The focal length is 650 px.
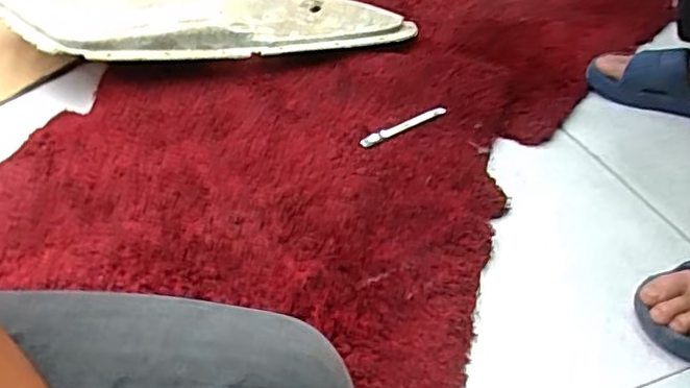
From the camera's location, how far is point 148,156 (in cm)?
79.7

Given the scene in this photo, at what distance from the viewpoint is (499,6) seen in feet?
3.546

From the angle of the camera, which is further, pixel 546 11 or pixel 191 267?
pixel 546 11

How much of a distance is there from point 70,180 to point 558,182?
1.892 feet

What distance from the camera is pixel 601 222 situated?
2.338 feet

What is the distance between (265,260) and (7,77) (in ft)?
2.362

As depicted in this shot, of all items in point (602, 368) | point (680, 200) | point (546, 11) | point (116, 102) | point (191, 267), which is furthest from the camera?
point (546, 11)

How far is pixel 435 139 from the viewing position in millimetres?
804

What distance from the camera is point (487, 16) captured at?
1.067 meters

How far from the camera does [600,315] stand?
2.008ft

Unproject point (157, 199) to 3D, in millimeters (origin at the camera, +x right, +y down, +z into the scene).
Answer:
(-212, 7, 738)

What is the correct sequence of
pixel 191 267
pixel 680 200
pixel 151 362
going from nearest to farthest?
pixel 151 362
pixel 191 267
pixel 680 200

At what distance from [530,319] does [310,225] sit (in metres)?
0.245

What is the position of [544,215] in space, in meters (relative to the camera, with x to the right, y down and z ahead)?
(0.224, 0.024, 0.729)

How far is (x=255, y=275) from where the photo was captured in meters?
0.652

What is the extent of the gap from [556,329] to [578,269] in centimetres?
7.9

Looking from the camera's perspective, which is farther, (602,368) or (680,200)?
(680,200)

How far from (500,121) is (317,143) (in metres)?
0.237

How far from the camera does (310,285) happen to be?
24.93 inches

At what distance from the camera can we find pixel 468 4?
43.56 inches

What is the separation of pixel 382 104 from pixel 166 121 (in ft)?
0.945

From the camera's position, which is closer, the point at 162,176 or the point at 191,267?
the point at 191,267

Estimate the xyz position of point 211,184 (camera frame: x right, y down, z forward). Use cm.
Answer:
(-15.6, -1.2, 76.0)
